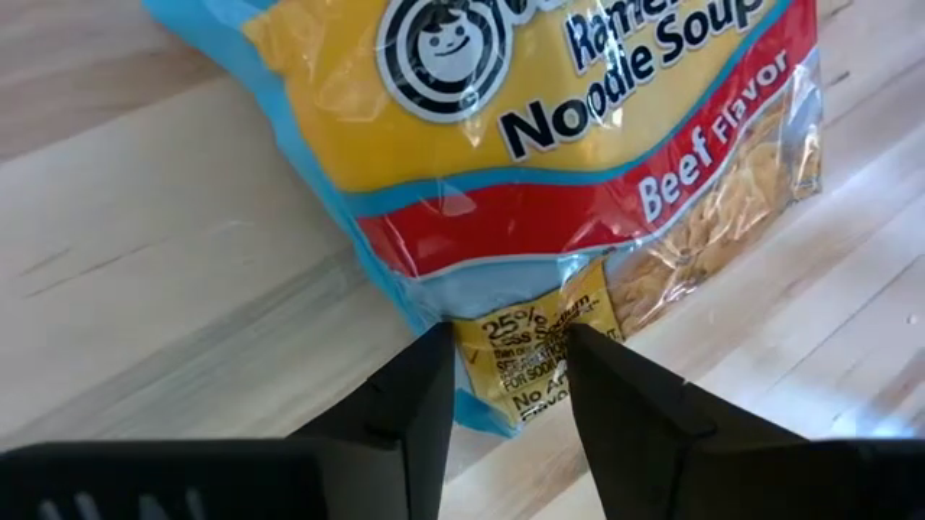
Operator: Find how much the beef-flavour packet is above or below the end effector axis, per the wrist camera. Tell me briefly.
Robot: The beef-flavour packet is 4.6 centimetres up.
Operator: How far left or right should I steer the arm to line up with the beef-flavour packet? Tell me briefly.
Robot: From here, 0.5 centimetres right.
